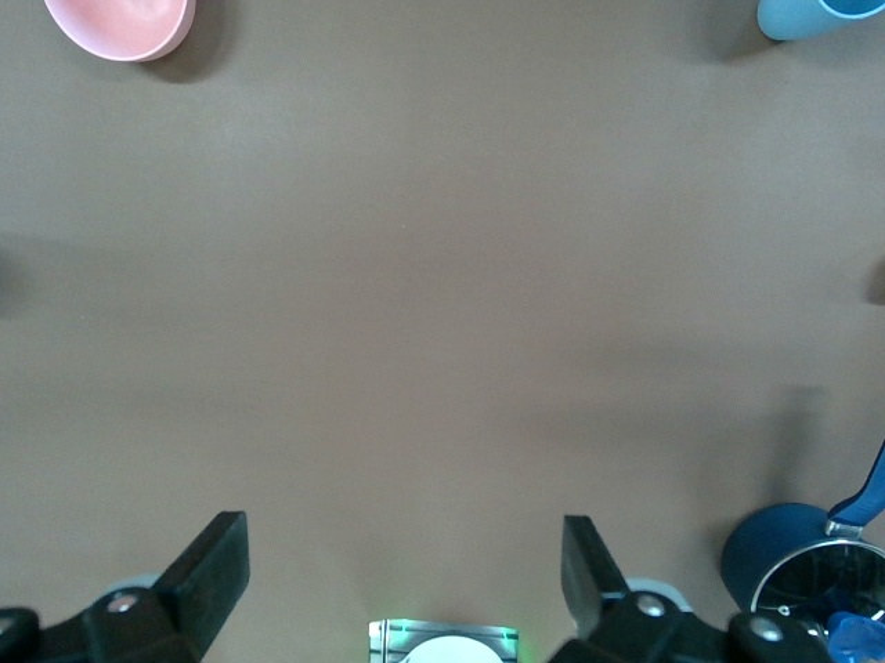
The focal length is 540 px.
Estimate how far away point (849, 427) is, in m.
0.619
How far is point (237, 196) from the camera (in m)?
0.574
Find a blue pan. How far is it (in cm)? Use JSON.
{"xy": [773, 546], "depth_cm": 59.3}
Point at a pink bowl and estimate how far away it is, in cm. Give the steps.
Location: (119, 26)
Edges: (62, 31), (188, 31)
Size in the image = 188 − 62 = 126 px
Actual size ≈ 11.0 cm
Depth = focal length × actual size ÷ size in the image = 540 × 11.0 ÷ 126 = 47.1 cm
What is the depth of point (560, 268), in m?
0.583
